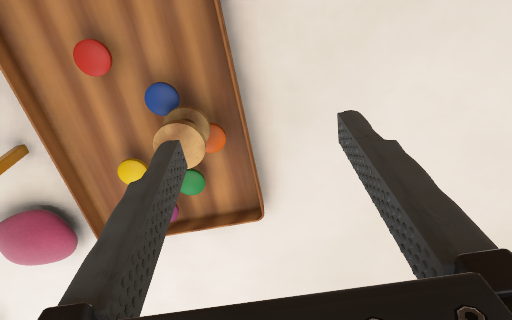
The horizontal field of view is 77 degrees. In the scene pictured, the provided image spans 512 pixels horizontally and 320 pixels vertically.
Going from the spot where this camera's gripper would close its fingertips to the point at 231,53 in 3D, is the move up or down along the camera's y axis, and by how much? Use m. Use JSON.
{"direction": "up", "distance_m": 0.119}

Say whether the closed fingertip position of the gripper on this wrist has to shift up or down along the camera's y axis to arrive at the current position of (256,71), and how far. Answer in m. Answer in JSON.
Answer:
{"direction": "up", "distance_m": 0.102}

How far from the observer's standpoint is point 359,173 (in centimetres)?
13.4

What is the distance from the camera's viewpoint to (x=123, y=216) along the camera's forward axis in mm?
112

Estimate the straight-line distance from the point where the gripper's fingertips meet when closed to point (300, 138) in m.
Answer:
0.29

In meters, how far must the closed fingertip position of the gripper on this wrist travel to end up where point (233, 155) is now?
0.30

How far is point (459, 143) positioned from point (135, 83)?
0.46 meters

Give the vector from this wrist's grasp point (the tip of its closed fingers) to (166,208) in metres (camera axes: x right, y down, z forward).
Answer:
(-0.038, 0.030, -0.037)

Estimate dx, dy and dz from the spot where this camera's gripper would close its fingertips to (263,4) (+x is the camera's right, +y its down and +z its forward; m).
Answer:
(0.007, -0.169, 0.204)

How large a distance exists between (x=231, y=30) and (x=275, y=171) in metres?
0.20

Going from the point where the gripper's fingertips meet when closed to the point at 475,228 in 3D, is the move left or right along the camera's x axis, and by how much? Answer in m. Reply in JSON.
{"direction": "right", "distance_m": 0.053}

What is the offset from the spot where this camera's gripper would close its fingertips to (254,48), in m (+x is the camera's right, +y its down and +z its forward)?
(-0.004, -0.127, 0.228)

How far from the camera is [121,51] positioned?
1.279ft

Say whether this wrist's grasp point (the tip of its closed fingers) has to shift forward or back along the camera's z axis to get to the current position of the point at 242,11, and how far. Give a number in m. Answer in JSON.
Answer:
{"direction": "forward", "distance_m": 0.207}

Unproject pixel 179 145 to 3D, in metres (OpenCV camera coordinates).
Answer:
(-0.039, -0.007, 0.163)

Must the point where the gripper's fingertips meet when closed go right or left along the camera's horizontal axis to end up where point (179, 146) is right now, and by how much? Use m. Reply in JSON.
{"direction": "left", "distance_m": 0.040}

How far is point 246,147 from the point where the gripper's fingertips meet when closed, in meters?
0.29

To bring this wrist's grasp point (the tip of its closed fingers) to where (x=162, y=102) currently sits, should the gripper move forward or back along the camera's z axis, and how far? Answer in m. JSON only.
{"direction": "forward", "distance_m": 0.213}

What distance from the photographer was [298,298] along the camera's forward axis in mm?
61

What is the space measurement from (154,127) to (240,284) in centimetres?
33.6
